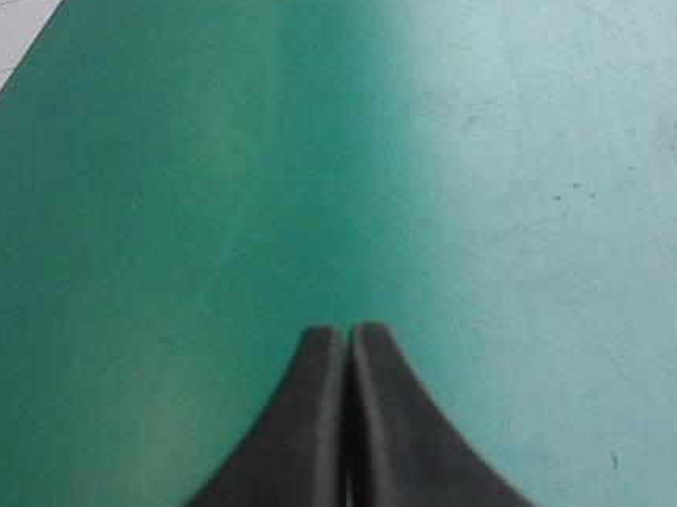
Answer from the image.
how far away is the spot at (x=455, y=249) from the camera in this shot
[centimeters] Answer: Around 37.6 cm.
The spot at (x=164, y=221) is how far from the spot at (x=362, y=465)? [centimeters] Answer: 34.7 cm
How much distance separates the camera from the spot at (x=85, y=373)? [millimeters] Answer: The depth is 357 mm.
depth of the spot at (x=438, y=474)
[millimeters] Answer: About 79 mm.
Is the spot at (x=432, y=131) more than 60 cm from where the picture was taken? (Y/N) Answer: N
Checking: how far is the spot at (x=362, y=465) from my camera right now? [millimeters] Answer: Roughly 93 mm.
